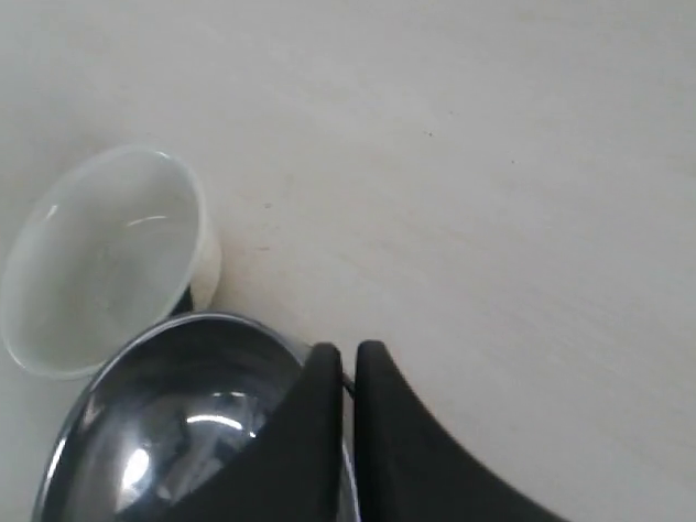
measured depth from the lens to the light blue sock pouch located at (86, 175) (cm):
No light blue sock pouch in this image.
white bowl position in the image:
(101, 254)
